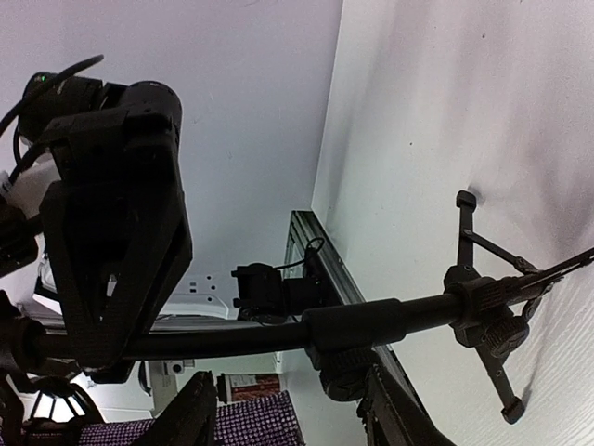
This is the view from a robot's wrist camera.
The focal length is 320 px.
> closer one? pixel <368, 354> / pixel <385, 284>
pixel <368, 354>
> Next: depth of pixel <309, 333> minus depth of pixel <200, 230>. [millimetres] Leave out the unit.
-524
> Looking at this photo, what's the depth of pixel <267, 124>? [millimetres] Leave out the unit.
554
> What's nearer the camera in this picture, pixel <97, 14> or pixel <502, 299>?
pixel <502, 299>
